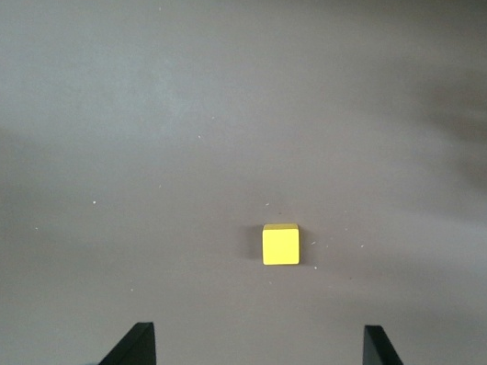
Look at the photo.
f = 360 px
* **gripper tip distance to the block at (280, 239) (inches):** 13
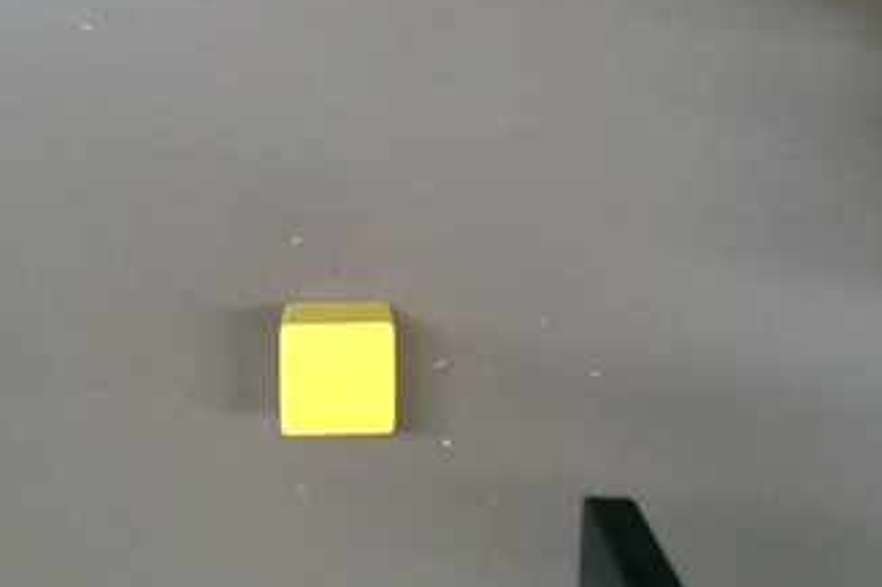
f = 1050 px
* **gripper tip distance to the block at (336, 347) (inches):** 11
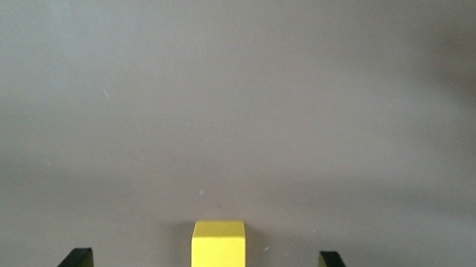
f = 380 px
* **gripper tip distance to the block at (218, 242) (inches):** 8
